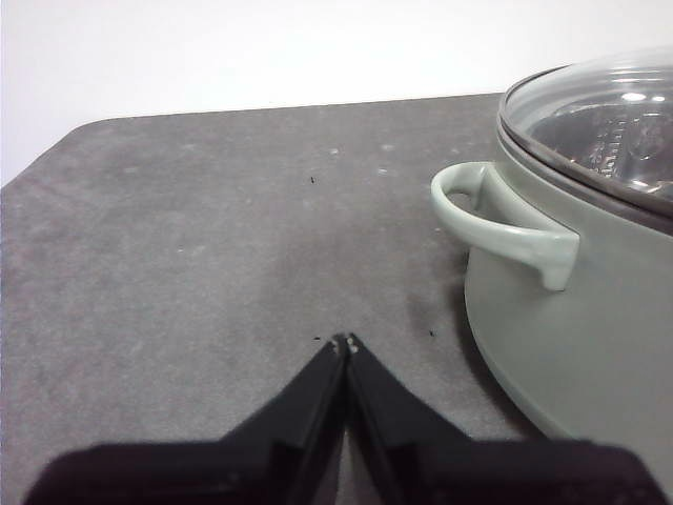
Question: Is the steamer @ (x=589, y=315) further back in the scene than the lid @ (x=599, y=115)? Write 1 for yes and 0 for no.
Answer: 0

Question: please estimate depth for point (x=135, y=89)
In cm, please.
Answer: 71.4

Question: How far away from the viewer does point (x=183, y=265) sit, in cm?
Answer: 38.1

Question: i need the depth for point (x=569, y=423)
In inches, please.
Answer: 8.2

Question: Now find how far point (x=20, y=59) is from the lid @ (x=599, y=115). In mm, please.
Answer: 758

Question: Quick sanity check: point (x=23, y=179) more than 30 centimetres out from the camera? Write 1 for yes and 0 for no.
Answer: 1

